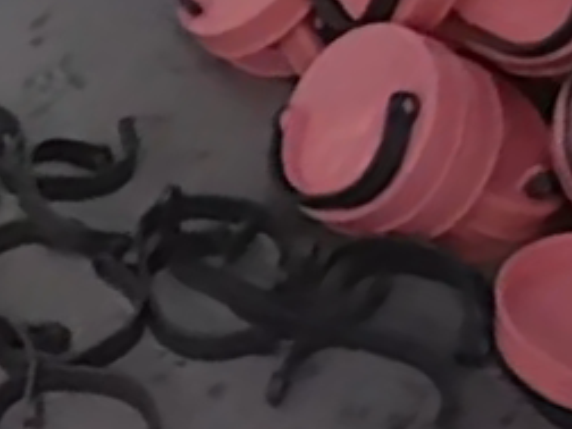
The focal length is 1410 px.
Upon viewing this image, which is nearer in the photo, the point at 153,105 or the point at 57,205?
the point at 57,205

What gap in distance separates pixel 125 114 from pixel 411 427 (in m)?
0.249

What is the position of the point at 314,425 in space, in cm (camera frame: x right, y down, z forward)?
(1.2, 8.9, 59.8)

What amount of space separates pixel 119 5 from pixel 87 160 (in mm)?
152

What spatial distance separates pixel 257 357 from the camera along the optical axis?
2.034ft

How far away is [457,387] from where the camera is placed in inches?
24.18

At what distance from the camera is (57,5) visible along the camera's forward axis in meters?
0.825

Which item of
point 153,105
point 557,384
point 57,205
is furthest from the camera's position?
point 153,105

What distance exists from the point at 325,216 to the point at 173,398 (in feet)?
0.367

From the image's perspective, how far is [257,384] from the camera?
610 mm

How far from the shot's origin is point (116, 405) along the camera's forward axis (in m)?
0.596

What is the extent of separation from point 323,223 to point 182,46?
0.175m

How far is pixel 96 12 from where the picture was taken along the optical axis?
820 millimetres

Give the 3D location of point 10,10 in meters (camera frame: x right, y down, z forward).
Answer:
(-0.161, -0.120, 0.825)

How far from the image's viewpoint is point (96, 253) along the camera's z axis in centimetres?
65.8

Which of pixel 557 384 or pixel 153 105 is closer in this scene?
pixel 557 384

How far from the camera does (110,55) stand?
2.576ft

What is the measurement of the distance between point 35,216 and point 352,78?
0.529 feet

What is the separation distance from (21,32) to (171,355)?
273mm

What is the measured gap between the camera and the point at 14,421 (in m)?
0.580

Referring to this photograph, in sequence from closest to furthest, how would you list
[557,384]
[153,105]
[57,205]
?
[557,384]
[57,205]
[153,105]

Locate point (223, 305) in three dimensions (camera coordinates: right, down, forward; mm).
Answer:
(-28, 41, 641)
